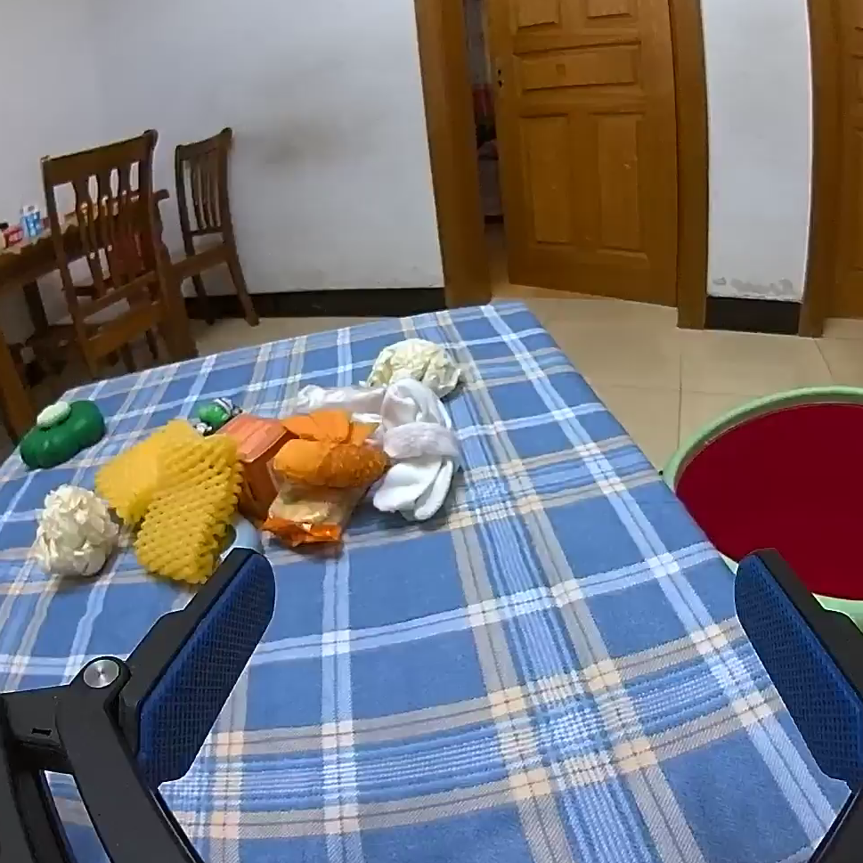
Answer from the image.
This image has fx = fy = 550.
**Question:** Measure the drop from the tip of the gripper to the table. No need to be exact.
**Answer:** Approx. 10 cm.

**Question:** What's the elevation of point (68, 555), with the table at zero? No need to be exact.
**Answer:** Approx. 2 cm.

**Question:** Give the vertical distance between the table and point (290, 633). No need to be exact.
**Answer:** Approx. 0 cm.

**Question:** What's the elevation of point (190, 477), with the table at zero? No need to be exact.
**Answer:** Approx. 4 cm.

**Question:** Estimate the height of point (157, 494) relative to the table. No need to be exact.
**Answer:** Approx. 3 cm.

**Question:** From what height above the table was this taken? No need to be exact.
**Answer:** Approx. 19 cm.

